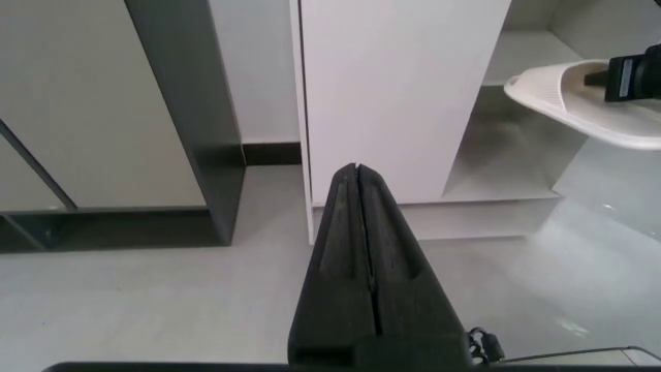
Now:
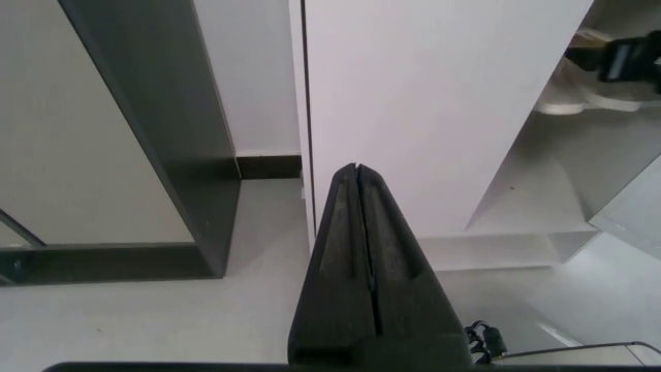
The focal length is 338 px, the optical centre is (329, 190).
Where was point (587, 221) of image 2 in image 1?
[550, 188]
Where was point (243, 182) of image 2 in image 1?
[247, 168]
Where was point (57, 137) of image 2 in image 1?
[102, 102]
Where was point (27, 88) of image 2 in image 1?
[85, 58]
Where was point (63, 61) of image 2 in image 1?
[116, 36]
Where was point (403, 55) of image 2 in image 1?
[377, 31]
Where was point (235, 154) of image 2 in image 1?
[242, 141]
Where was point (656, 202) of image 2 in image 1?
[601, 164]
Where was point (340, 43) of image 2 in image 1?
[327, 21]
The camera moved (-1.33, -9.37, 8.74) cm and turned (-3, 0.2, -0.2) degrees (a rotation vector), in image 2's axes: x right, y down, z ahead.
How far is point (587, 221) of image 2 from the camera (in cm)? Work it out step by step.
Same point in image 1: (550, 188)
Lens distortion: small
Corrected for the turn = (550, 188) rotated by (3, -0.2, 0.2) degrees = (549, 171)
Disparity in y = 171 − 221 = -50 px
Pixels from centre = 171 − 190 = -19 px
Depth = (focal length × move down − pixels from centre × move ahead) / disparity = (338 × (-9.37) − (-19) × 8.74) / (-50) = (-3167.06 − (-166.06)) / (-50) = -3001 / (-50) = 60.0 cm
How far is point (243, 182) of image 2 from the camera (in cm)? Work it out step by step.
Same point in image 1: (247, 168)
Lens distortion: small
Corrected for the turn = (247, 168) rotated by (3, -0.2, 0.2) degrees = (245, 150)
Disparity in y = 150 − 182 = -32 px
Pixels from centre = 150 − 190 = -40 px
Depth = (focal length × move down − pixels from centre × move ahead) / disparity = (338 × (-9.37) − (-40) × 8.74) / (-32) = (-3167.06 − (-349.6)) / (-32) = -2817.46 / (-32) = 88.0 cm
